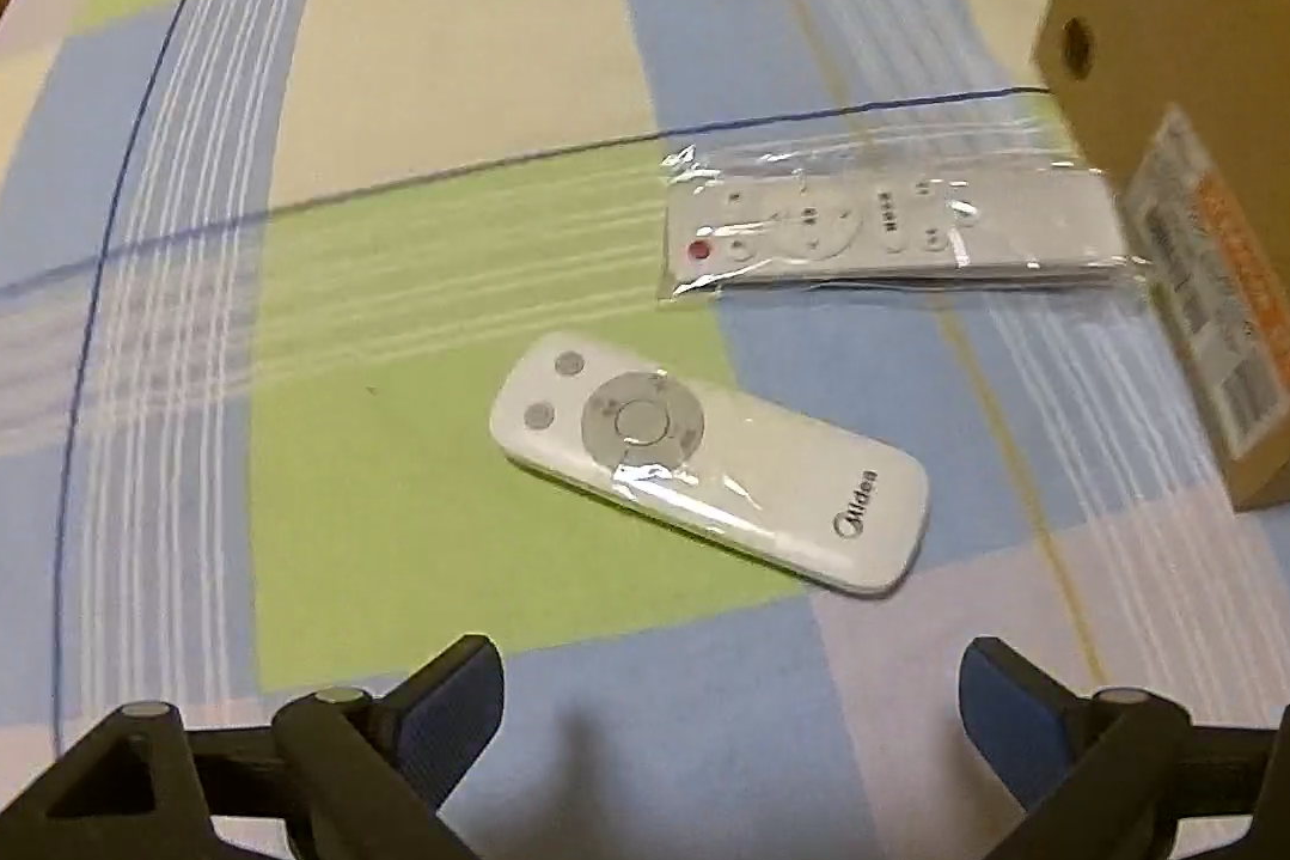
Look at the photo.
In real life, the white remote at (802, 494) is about 0.116m long.
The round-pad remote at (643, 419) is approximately 0.032m in width.
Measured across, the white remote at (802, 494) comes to 0.039m.
